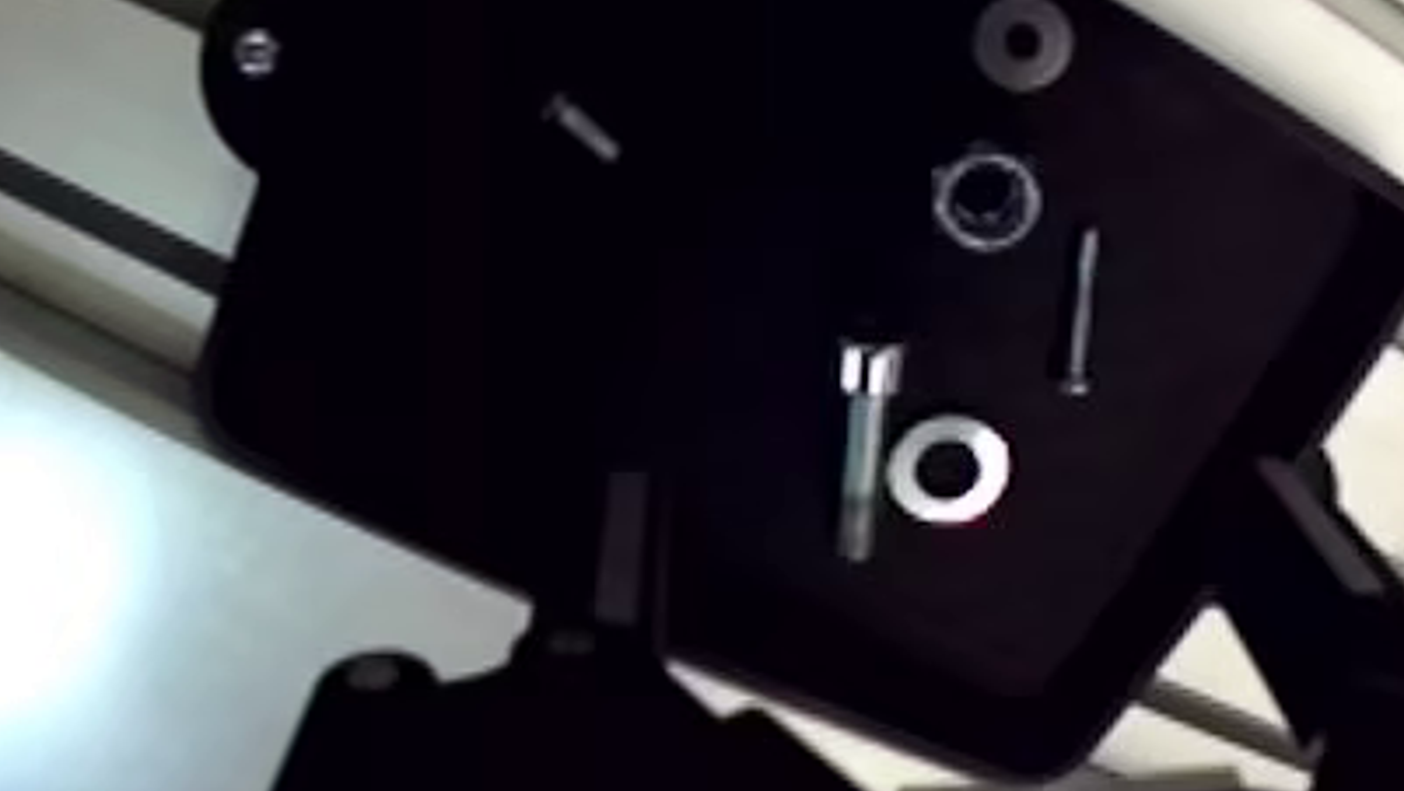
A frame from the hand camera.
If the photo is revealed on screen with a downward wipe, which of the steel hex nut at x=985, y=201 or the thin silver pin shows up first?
the steel hex nut

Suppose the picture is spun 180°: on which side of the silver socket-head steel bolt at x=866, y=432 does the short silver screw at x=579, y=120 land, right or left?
right

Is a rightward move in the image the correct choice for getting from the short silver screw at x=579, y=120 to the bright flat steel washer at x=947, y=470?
yes

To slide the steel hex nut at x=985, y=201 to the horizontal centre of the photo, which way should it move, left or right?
left

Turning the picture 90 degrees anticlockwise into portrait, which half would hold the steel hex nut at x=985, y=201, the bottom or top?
top

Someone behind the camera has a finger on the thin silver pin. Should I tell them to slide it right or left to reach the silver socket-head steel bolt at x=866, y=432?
left

